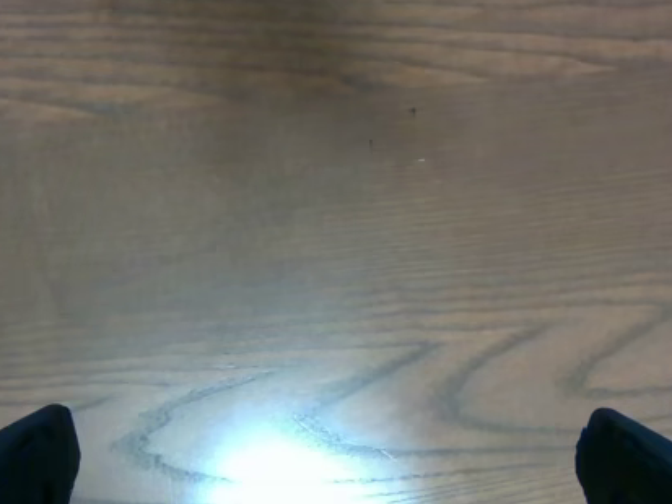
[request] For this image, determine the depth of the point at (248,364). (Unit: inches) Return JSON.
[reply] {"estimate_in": 13.6}
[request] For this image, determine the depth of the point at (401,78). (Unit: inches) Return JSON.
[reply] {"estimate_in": 14.5}
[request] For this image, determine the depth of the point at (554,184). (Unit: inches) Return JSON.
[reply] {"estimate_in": 15.1}
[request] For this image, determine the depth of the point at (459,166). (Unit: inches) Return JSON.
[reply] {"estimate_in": 14.6}
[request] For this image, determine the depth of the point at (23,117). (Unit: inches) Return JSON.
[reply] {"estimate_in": 13.0}
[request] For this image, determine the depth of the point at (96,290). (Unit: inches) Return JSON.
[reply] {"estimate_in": 13.1}
